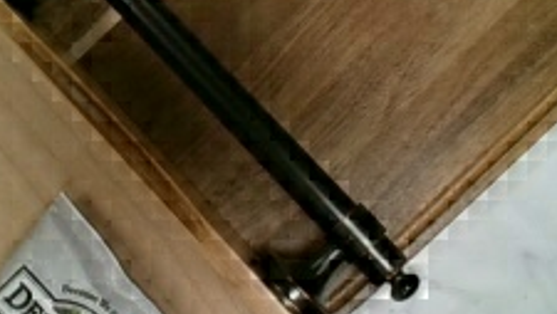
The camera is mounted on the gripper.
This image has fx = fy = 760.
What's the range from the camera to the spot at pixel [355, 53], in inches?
approx. 17.9 in
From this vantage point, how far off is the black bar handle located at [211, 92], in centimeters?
approx. 38.6 cm
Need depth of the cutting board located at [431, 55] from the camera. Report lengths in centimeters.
approx. 45.3 cm
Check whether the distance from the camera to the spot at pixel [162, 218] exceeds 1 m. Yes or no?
no
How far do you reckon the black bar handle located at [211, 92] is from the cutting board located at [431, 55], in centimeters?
approx. 14.4 cm
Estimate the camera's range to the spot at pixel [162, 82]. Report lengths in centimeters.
approx. 45.7 cm
